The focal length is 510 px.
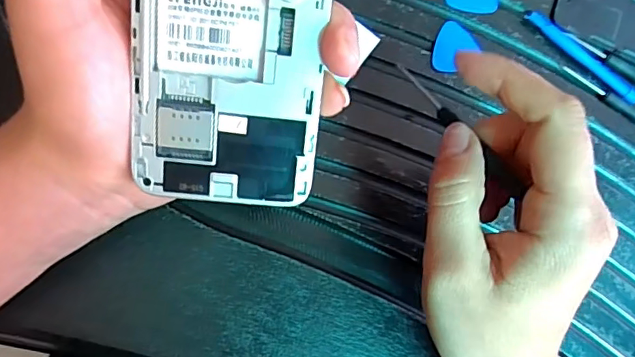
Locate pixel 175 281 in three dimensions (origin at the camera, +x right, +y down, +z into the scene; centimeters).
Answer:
(-7.3, 5.3, 25.7)

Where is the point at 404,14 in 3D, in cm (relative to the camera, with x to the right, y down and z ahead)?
(5.0, -9.4, 29.9)

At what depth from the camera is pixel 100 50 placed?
15.9 centimetres

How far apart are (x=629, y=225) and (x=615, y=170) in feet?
0.110

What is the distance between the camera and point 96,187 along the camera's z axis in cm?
17.7

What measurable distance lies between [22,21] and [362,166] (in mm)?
174

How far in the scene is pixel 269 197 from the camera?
0.180 meters

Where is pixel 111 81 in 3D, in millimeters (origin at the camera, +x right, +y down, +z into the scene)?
(-65, -30, 163)

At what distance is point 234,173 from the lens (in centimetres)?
17.7

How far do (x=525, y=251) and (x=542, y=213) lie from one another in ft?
0.047

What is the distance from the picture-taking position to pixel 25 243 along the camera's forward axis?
189 mm

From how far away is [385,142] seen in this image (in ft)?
0.934

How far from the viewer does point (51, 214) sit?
7.21 inches

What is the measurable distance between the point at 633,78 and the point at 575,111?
0.173m

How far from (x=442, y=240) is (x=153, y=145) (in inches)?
4.22

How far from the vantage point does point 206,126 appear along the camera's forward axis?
0.172 metres

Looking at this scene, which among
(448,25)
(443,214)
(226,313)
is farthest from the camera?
(448,25)

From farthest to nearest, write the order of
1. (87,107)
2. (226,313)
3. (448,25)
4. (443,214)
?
(448,25), (226,313), (443,214), (87,107)

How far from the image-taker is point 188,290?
0.840 feet

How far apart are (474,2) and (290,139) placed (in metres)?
0.188

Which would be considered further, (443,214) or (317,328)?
(317,328)

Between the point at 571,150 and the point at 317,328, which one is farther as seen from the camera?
the point at 317,328

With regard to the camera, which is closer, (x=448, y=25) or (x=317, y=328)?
(x=317, y=328)
